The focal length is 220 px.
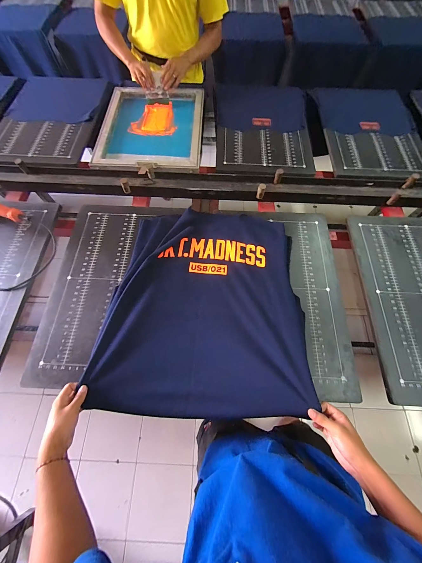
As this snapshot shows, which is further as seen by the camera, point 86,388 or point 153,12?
point 153,12

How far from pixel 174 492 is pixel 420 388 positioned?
1.327 m

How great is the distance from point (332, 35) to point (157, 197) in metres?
1.912

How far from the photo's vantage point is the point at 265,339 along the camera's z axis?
58.9cm

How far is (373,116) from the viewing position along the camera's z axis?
1140 mm

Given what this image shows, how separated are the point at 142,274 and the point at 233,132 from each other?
0.796 meters

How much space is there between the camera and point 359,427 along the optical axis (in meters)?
1.369

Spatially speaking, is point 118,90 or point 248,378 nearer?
point 248,378

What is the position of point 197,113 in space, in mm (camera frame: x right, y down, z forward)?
(-60, -744, 979)

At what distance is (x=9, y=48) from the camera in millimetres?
1518

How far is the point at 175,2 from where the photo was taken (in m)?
0.938

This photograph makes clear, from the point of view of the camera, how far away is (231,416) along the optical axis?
0.534 meters

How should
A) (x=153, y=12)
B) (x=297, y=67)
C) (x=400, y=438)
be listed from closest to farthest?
(x=153, y=12)
(x=400, y=438)
(x=297, y=67)

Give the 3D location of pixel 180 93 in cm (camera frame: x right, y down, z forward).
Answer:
(-14.9, -91.1, 107.3)

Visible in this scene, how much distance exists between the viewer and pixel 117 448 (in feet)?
4.291

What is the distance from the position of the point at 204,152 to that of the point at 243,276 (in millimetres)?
1489

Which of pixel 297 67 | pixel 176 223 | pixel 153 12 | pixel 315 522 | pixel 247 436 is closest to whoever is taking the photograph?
pixel 315 522

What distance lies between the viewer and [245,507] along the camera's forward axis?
287 mm

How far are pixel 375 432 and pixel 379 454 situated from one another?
0.371 feet

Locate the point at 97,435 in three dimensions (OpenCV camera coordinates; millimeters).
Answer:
(-676, 915, 1312)

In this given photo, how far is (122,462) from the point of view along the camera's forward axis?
4.193 feet

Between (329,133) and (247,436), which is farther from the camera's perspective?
(329,133)

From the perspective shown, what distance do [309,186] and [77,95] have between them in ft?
4.766
